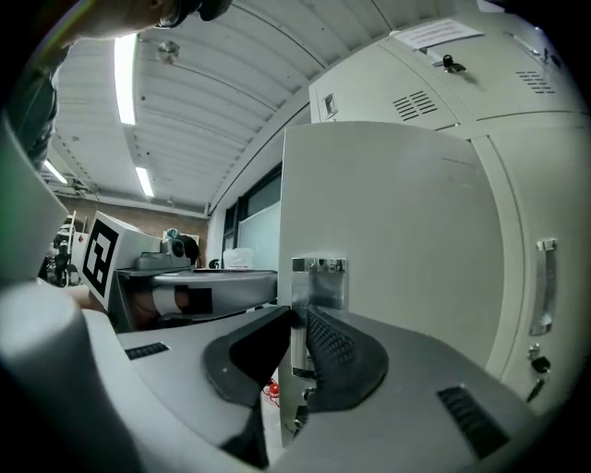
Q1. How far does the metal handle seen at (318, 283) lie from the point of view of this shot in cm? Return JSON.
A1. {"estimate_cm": 10.8}

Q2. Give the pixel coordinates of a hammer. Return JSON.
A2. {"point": null}

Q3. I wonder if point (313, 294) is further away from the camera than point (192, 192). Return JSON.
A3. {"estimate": false}

